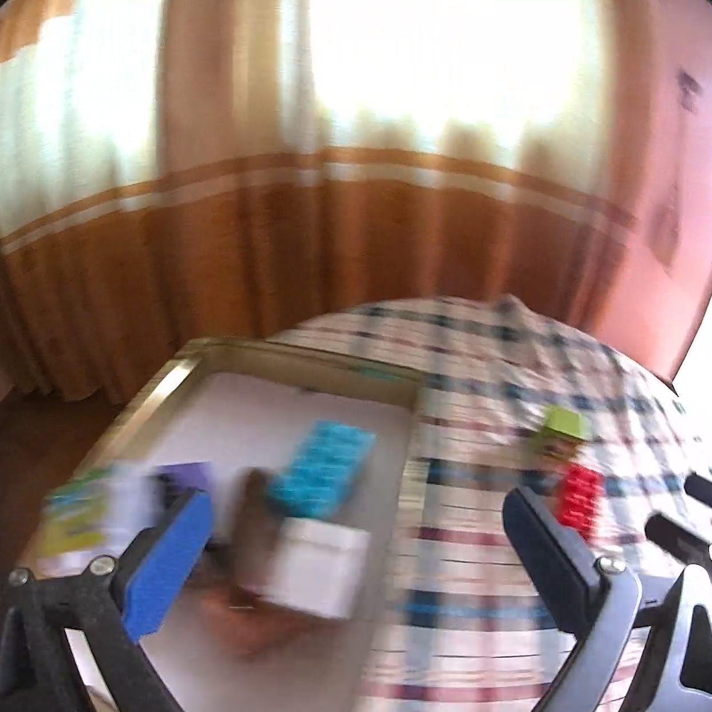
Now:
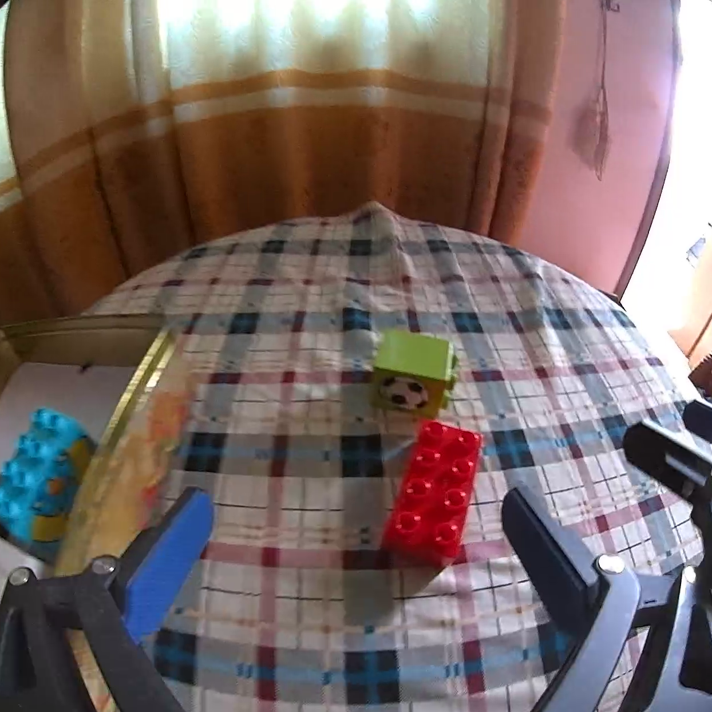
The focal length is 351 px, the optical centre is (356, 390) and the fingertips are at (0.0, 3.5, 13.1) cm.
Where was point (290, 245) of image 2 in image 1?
[454, 322]
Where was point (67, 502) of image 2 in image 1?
[351, 496]
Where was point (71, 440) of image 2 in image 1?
[368, 450]
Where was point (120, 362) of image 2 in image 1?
[351, 394]
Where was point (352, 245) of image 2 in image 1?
[500, 330]
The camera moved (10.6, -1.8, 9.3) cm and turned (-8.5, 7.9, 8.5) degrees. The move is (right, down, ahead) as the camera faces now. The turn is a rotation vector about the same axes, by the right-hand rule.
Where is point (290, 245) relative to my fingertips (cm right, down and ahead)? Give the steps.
In image 1: (454, 322)
Lens distortion: too large to triangulate
Estimated depth ≈ 30.9 cm
Right of the camera ≈ -6.3 cm
Down from the camera ≈ -13.8 cm
Offset = (right, down, depth) − fingertips = (-6.3, -13.8, 30.9) − (0.0, 3.5, 13.1) = (-6.3, -17.3, 17.8) cm
Between the fingers? no
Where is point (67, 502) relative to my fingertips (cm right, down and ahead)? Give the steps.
In image 1: (351, 496)
Lens distortion: too large to triangulate
Estimated depth ≈ 11.5 cm
Right of the camera ≈ -13.4 cm
Down from the camera ≈ 5.2 cm
Offset = (right, down, depth) − fingertips = (-13.4, 5.2, 11.5) − (0.0, 3.5, 13.1) = (-13.4, 1.7, -1.6) cm
Between the fingers? no
